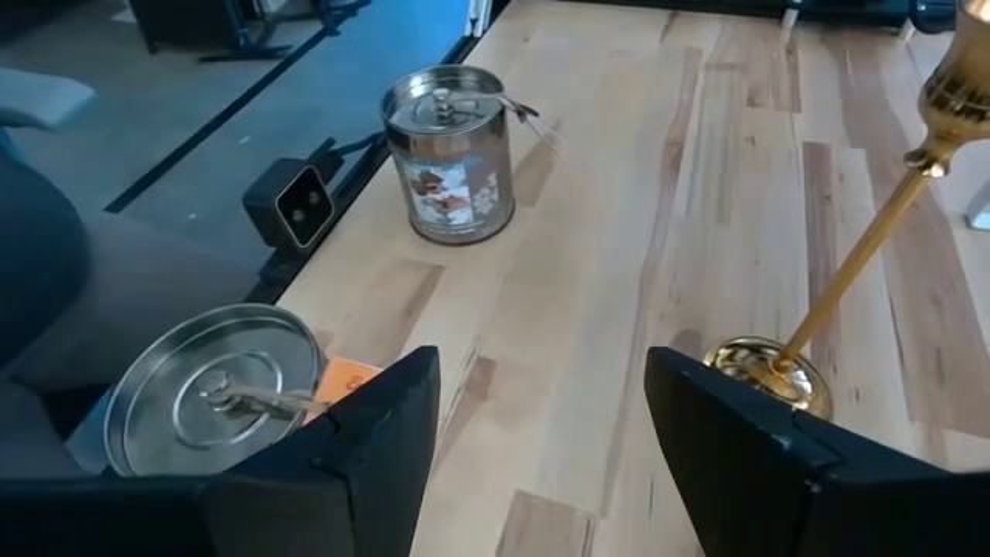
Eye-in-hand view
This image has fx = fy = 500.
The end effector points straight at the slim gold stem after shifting 114 mm right and 29 mm up.
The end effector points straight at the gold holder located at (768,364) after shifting 127 mm right and 78 mm down.
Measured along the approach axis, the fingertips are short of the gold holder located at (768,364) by 133 mm.
